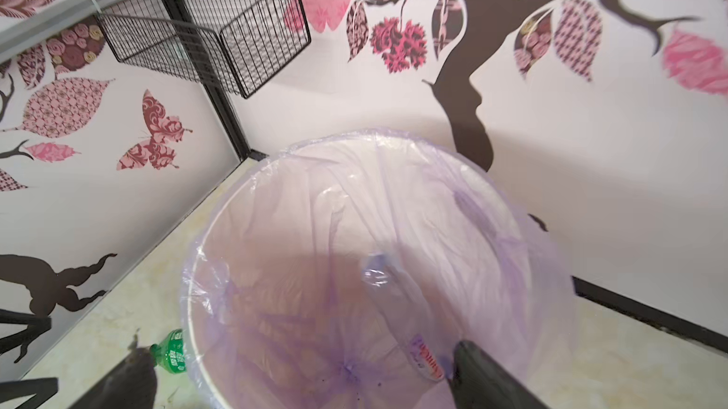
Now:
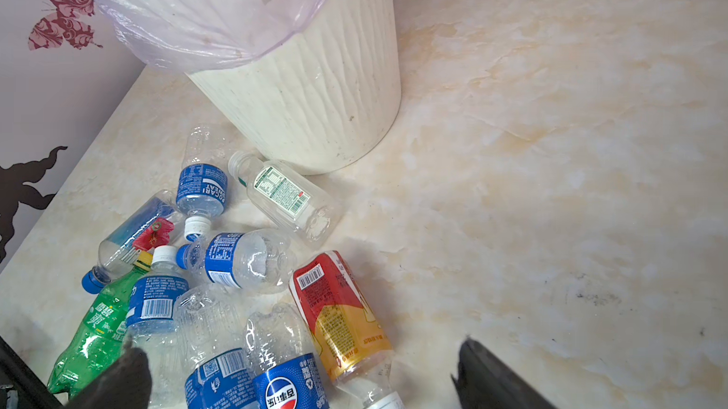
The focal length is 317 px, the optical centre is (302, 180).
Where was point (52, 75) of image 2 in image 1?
[127, 191]
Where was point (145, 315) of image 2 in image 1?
out of view
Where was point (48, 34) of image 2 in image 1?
[136, 157]
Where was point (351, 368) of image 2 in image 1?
out of view
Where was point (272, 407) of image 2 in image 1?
out of view
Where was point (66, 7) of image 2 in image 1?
[160, 135]
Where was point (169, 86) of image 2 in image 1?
hidden
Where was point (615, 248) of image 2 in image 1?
out of view
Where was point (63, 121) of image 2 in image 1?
[122, 232]
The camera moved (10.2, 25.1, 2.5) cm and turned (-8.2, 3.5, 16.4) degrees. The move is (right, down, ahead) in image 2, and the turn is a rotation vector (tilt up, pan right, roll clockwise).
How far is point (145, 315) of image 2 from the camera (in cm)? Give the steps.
Match in image 1: out of view, so can't triangulate
Depth ≈ 33.6 cm
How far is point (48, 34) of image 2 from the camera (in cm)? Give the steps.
Match in image 1: (136, 157)
Lens distortion: small, but non-square pixels can throw off triangulation
Depth ≈ 65.7 cm
